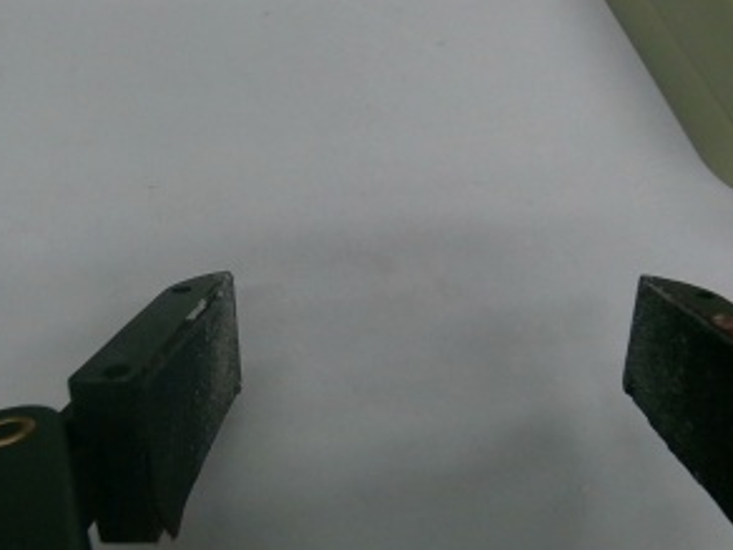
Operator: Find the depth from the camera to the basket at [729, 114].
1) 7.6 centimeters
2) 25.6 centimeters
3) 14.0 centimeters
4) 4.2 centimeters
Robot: 3
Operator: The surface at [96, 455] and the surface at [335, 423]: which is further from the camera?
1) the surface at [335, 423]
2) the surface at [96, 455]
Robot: 1
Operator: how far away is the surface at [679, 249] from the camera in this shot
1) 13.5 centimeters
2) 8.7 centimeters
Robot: 1
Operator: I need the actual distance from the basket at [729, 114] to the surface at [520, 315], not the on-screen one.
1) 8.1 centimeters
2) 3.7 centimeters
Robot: 1
